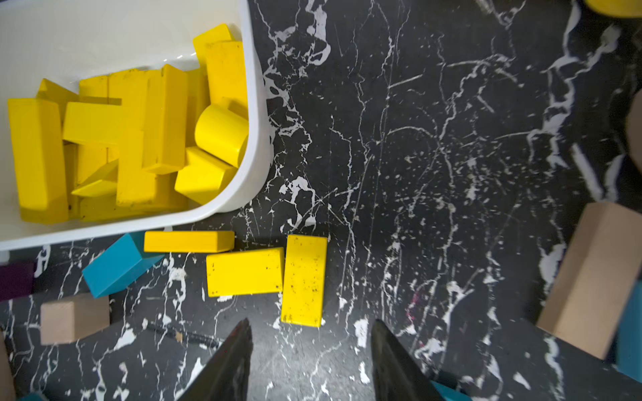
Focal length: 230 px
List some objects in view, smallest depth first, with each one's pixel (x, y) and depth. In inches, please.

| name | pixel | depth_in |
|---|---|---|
| yellow wooden block | [164, 137] | 5.5 |
| yellow wooden block | [204, 176] | 5.8 |
| yellow wooden block | [226, 70] | 6.3 |
| yellow wooden block | [192, 241] | 6.5 |
| yellow wooden block | [304, 278] | 6.5 |
| yellow wooden block | [198, 98] | 6.6 |
| yellow wooden block | [103, 182] | 6.6 |
| yellow wooden block | [259, 271] | 6.7 |
| yellow wooden block | [221, 32] | 6.7 |
| beige wooden block | [70, 319] | 6.8 |
| blue wooden block | [119, 266] | 6.8 |
| yellow wooden block | [85, 123] | 7.0 |
| yellow wooden block | [48, 90] | 7.0 |
| yellow wooden block | [94, 90] | 7.5 |
| yellow wooden block | [70, 150] | 7.5 |

